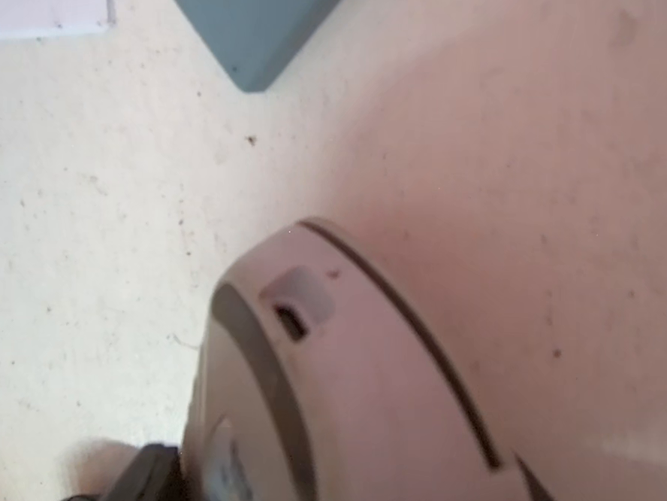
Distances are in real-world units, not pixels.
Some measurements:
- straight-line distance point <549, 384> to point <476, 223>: 3.2 cm
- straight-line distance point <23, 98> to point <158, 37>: 5.6 cm
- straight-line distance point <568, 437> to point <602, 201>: 4.4 cm
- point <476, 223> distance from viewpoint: 9.8 cm
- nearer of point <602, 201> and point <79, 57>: point <602, 201>
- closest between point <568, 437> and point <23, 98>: point <568, 437>
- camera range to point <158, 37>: 11.9 cm
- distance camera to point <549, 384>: 10.1 cm
